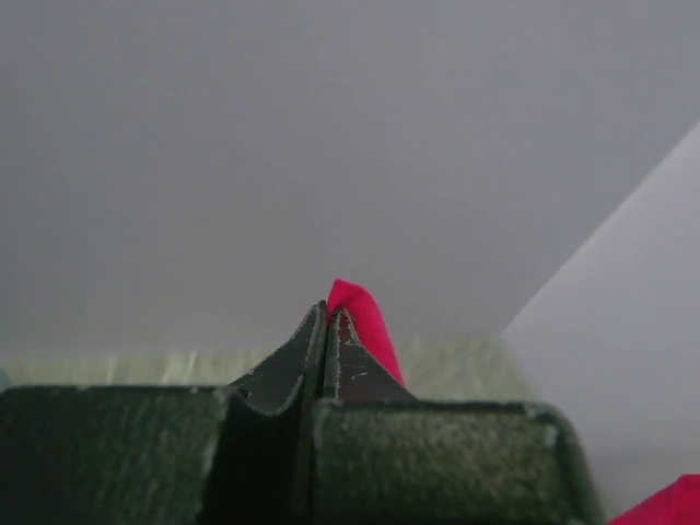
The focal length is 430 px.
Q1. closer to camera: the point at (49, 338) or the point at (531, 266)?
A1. point at (49, 338)

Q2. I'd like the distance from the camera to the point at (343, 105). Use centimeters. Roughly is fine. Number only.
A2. 44

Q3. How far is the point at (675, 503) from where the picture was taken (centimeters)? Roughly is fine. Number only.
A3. 42

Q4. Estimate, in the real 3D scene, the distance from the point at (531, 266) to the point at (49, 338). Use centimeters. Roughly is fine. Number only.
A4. 78

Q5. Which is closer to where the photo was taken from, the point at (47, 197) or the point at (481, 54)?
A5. point at (47, 197)

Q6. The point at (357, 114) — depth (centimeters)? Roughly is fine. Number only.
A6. 45

